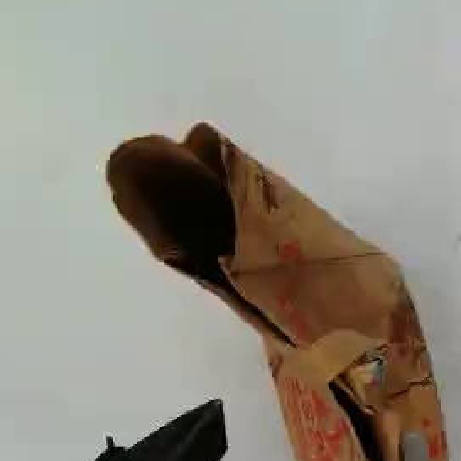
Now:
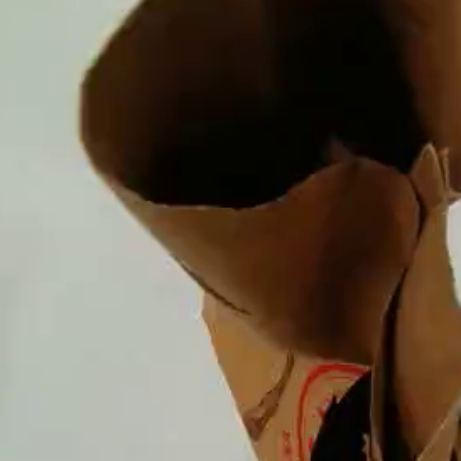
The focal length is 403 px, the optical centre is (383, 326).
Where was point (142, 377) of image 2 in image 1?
[21, 311]
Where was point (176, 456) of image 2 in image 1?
[87, 422]
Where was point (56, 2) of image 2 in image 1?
out of view
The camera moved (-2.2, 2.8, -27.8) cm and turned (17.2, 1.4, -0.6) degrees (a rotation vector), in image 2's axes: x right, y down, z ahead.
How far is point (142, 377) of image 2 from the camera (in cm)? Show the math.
Same point in image 1: (21, 311)
Lens distortion: too large to triangulate
Depth by eye ≈ 75.4 cm
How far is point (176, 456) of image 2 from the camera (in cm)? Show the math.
Same point in image 1: (87, 422)
Lens distortion: too large to triangulate
Depth by eye ≈ 72.0 cm
